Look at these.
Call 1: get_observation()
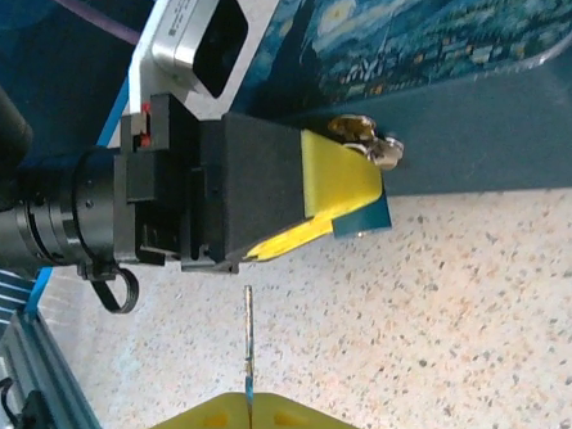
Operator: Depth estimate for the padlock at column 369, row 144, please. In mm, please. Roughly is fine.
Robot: It's 214 millimeters away.
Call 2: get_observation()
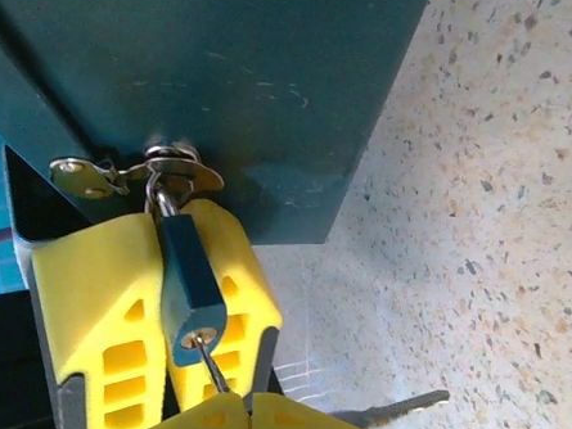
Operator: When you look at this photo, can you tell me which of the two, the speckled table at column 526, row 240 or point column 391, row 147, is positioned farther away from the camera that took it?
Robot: My answer is point column 391, row 147.
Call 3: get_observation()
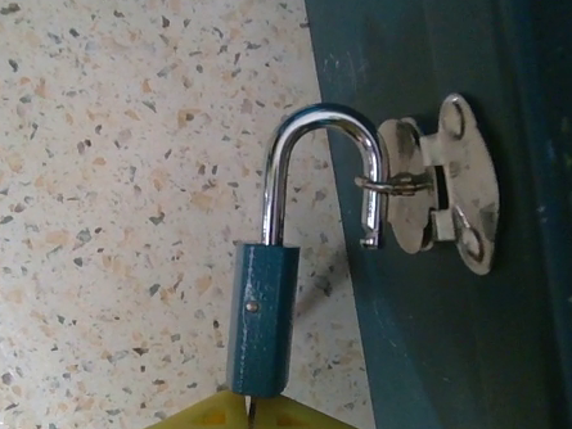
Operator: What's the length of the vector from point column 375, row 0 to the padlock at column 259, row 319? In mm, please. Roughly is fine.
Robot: My estimate is 56 millimeters.
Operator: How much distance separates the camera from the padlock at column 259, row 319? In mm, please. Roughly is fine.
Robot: I'd say 78 millimeters.
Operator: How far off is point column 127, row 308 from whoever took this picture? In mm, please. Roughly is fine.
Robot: The camera is 118 millimeters from point column 127, row 308.
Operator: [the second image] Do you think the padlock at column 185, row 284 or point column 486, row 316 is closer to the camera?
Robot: Closer: the padlock at column 185, row 284
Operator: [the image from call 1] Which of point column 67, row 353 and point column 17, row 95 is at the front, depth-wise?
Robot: It's point column 67, row 353.
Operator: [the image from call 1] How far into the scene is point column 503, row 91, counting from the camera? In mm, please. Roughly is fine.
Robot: 167 millimeters.
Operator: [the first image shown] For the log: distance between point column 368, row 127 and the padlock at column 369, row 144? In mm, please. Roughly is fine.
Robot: ~10 millimeters
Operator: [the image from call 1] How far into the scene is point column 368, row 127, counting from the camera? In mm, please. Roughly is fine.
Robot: About 207 millimeters.
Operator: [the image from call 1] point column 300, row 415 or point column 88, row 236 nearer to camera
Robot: Point column 300, row 415 is the nearer one.
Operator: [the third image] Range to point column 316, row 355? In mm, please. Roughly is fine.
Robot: I'd say 128 millimeters.
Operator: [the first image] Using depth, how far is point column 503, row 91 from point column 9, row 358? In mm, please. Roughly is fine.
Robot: Straight line: 715 millimeters.
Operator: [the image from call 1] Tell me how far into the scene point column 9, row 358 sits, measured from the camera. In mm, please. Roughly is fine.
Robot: The camera is 664 millimeters from point column 9, row 358.
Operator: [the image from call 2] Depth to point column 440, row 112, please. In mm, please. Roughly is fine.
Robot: Around 149 millimeters.
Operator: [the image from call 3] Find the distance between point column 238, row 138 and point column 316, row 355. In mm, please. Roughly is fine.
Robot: approx 58 millimeters
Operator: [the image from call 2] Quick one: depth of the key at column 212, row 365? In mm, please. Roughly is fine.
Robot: Maybe 109 millimeters.
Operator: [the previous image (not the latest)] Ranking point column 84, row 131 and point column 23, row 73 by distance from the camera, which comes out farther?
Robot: Point column 84, row 131 is deeper.
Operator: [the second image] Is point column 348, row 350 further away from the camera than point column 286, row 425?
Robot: Yep
